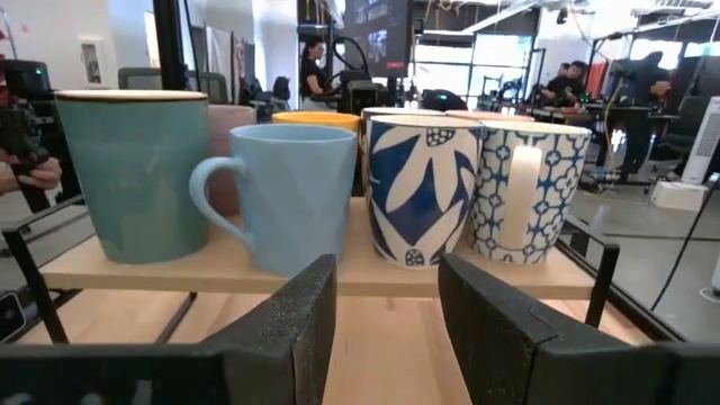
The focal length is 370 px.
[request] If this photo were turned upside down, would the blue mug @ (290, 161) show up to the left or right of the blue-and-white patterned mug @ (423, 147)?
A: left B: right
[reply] B
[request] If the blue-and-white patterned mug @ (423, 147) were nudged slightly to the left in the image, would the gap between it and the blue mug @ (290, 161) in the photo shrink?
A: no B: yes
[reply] B
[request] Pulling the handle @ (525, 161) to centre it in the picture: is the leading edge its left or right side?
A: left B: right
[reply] A
